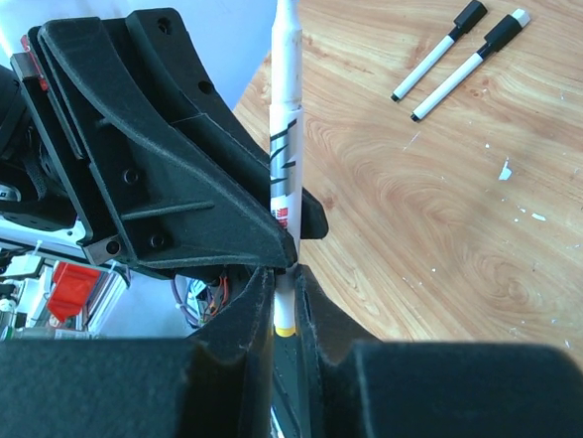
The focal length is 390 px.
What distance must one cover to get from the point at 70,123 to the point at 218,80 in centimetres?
56.7

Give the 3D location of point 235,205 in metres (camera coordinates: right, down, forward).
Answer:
(-0.019, -0.005, 0.131)

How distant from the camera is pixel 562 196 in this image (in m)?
0.243

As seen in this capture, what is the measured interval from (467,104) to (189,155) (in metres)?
0.267

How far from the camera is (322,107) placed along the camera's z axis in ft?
1.542

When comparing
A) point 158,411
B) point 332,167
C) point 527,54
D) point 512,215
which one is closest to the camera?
point 158,411

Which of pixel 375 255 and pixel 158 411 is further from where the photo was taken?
pixel 375 255

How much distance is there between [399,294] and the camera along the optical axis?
0.308 metres

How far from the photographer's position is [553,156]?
25.4 centimetres

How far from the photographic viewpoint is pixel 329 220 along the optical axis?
15.59 inches

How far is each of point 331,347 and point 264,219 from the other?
0.201 feet

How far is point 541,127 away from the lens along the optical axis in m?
0.266

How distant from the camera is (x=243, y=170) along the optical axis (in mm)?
148

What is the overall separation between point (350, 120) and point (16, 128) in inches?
12.35

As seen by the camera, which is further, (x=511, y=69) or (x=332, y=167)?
(x=332, y=167)

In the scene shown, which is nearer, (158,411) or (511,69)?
(158,411)

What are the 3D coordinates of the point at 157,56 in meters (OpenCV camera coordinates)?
(-0.055, -0.066, 0.156)

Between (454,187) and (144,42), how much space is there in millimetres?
242

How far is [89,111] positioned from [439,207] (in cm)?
25.4

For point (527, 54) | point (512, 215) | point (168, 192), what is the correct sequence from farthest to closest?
1. point (527, 54)
2. point (512, 215)
3. point (168, 192)

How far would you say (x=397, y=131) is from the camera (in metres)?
0.366

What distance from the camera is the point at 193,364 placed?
0.107 ft

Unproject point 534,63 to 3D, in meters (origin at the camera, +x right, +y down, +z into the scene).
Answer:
(0.181, -0.116, 0.285)
